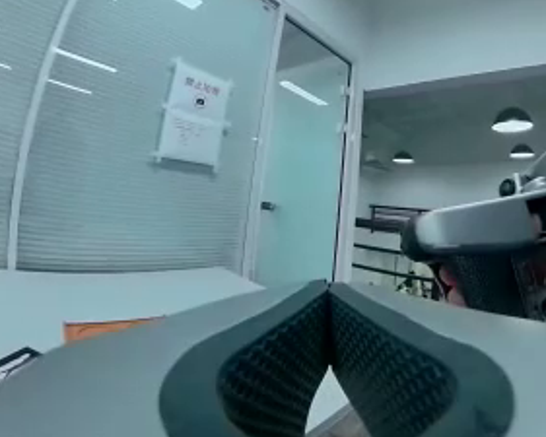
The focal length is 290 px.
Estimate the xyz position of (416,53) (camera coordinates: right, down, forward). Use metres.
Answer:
(1.137, -1.287, 1.880)

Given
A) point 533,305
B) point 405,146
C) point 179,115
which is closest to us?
point 533,305

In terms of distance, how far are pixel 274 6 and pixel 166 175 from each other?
48.35 inches

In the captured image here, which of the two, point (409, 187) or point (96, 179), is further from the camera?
point (409, 187)

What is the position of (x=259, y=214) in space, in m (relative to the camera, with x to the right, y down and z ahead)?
(-0.077, -0.021, 1.701)

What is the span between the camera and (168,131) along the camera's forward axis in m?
1.276

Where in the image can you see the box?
(109, 327)

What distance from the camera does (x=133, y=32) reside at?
107.1 cm

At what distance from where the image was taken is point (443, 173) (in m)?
4.939

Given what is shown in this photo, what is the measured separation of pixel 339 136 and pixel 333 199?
0.503 m

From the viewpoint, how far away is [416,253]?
16.9cm

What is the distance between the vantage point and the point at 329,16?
1861mm

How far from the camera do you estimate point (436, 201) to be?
16.729 ft

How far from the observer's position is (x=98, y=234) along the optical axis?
1175 millimetres

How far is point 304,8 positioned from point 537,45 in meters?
1.709

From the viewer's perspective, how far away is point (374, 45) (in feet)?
7.043

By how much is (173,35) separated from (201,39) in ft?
0.490

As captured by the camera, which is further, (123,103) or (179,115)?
(179,115)
